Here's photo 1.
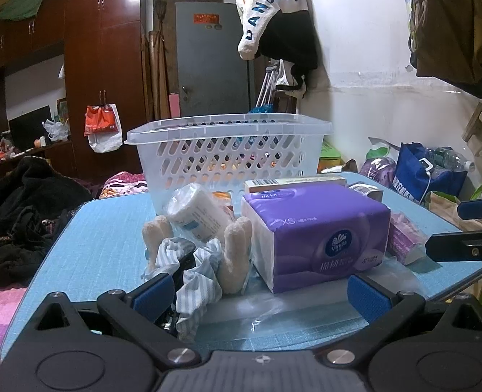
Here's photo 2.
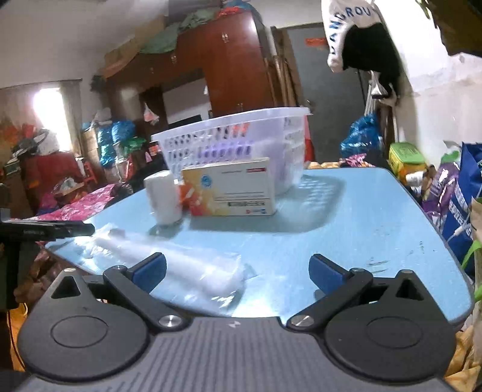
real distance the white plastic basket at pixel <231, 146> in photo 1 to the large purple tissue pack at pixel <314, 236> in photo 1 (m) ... 0.183
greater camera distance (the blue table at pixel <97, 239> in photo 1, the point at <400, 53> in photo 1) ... point at <400, 53> in photo 1
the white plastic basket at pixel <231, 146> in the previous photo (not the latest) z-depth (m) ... 0.345
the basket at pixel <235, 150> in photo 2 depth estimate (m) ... 0.332
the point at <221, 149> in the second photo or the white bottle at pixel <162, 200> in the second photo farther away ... point at <221, 149> in the second photo
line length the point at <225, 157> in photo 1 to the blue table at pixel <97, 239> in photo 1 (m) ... 0.211
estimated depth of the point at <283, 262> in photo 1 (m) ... 0.206
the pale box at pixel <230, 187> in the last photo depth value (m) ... 0.287
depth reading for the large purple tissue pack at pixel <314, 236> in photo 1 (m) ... 0.206
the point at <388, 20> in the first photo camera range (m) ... 0.824
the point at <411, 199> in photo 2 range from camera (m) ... 0.243
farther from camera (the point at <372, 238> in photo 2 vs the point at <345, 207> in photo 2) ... point at <345, 207> in photo 2
